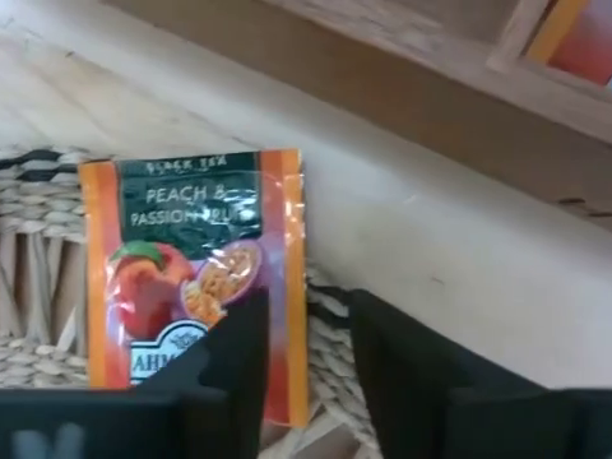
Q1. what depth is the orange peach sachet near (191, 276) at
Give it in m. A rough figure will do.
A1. 0.12 m.

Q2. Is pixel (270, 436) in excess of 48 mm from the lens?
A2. Yes.

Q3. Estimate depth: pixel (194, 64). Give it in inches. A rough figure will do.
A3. 5 in.

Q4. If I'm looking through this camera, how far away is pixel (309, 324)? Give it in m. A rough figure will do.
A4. 0.12 m.

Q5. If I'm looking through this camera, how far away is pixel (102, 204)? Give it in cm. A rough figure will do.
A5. 12 cm.

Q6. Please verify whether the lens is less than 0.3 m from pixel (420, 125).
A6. Yes.

